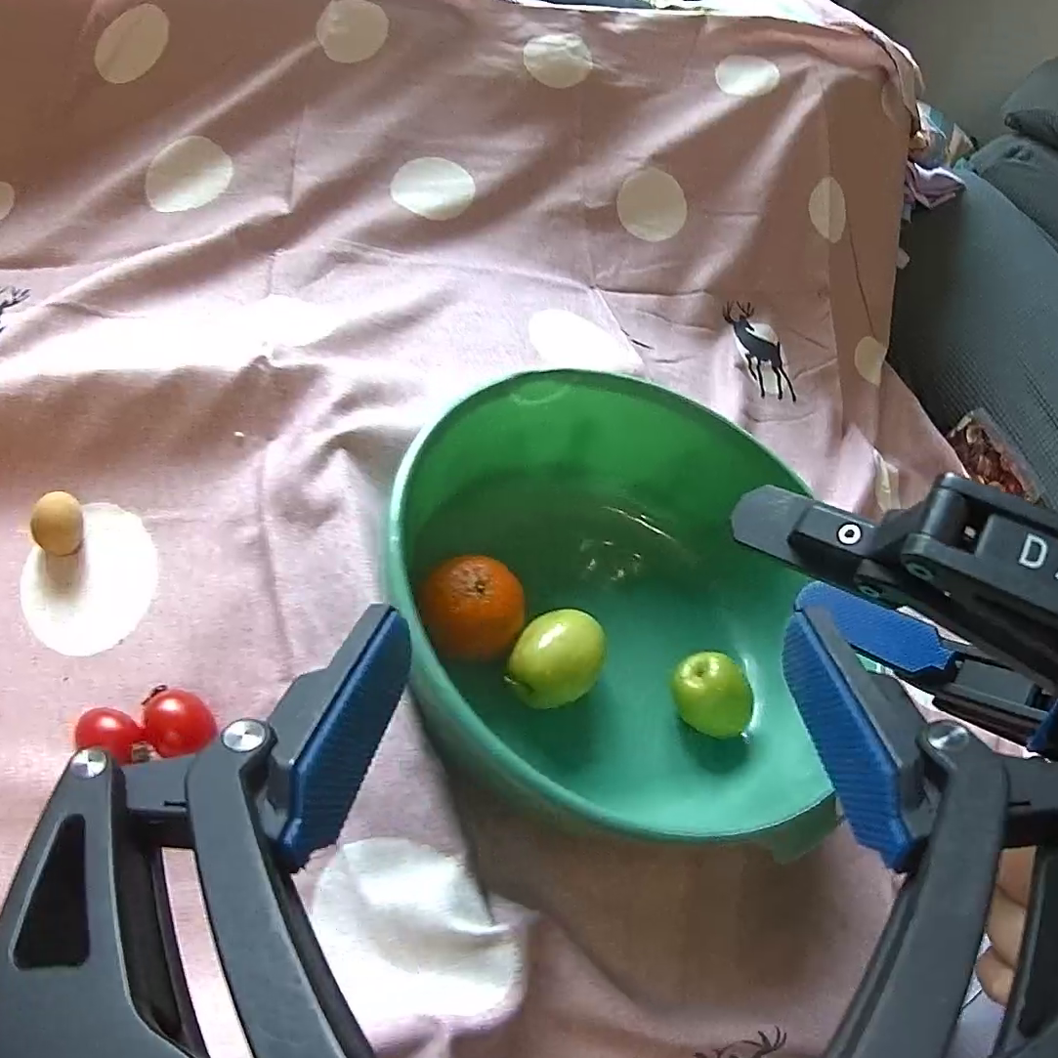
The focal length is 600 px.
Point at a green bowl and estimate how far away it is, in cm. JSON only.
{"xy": [604, 487], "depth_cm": 31.3}
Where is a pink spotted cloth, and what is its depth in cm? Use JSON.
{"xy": [170, 245], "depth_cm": 28.0}
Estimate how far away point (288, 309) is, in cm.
32.1
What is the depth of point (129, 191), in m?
0.288
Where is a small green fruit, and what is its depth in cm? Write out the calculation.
Location: (555, 659)
Edges: (518, 640), (597, 679)
Span in pixels = √((597 − 518)² + (679 − 640)²) = 88 px
Actual span ≈ 3.4 cm
Depth = focal length × actual span ÷ span in pixels = 600 × 3.4 ÷ 88 = 23.2 cm
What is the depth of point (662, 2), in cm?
114.2
